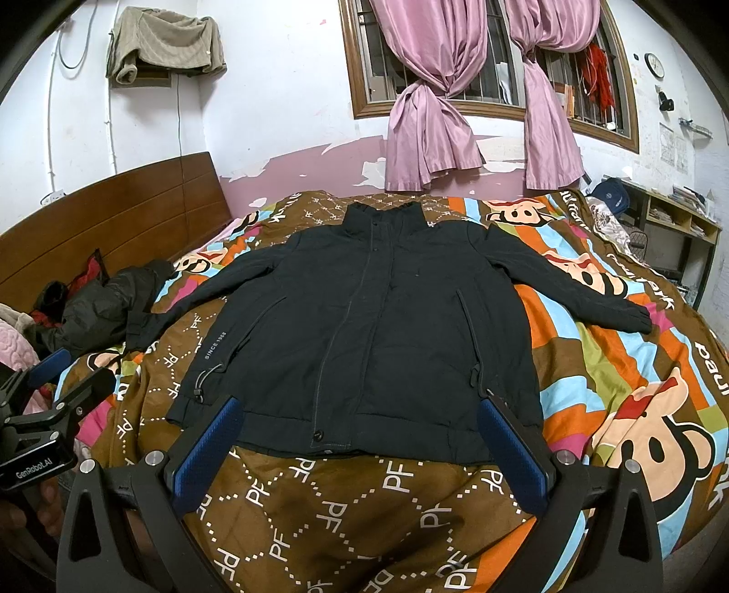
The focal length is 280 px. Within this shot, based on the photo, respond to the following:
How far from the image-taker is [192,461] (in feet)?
0.21

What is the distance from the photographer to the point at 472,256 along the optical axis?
1.761ft

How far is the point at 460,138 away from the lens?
1076 millimetres

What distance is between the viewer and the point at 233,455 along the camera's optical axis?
0.28 m

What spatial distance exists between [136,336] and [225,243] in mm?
599

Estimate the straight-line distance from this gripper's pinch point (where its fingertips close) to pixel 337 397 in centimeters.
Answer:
17.5

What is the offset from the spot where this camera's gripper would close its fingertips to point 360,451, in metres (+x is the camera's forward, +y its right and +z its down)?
(0.126, 0.000, 0.096)

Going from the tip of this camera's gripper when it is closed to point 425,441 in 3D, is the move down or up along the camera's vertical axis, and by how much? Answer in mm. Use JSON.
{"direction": "down", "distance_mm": 86}

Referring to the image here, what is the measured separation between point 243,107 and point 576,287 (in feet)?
5.76

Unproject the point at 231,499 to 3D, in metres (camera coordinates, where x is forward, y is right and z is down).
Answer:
(0.237, -0.142, 0.201)

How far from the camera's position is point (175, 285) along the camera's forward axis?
2.439ft

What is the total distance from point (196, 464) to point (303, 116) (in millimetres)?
1598

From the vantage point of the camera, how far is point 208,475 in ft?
0.24

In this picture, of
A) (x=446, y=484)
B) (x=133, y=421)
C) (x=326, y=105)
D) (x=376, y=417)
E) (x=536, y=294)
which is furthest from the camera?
(x=326, y=105)

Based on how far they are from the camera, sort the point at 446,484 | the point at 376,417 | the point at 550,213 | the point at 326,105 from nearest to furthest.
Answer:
1. the point at 446,484
2. the point at 376,417
3. the point at 550,213
4. the point at 326,105

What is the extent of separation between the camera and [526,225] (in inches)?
36.78

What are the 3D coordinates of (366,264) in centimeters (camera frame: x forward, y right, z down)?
(59.0, 1.5, -11.3)

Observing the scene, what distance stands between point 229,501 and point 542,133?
5.537ft

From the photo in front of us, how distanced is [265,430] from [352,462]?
0.356 feet

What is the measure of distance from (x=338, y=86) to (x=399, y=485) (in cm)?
158.9

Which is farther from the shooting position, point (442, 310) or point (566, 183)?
point (566, 183)

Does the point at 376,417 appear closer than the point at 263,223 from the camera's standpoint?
Yes

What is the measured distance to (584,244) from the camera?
0.71 m

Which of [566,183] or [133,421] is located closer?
[133,421]

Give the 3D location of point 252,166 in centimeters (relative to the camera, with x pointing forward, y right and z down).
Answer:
(137.1, -62.4, -88.2)

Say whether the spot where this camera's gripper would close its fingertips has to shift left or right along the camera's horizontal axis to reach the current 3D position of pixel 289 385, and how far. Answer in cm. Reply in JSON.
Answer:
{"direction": "left", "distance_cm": 8.4}

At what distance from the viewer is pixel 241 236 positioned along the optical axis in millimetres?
1061
